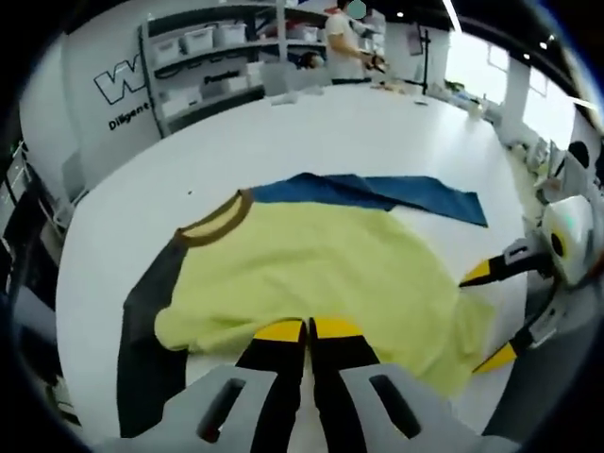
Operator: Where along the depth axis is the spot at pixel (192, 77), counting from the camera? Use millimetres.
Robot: ~1604 millimetres
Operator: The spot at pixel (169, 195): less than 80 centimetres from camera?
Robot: yes
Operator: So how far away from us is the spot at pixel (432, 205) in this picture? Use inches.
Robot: ~11.2 inches
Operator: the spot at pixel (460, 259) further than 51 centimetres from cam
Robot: no
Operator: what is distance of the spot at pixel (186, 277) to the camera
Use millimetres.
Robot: ~211 millimetres
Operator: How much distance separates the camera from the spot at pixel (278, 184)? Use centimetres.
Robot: ~32.8 centimetres
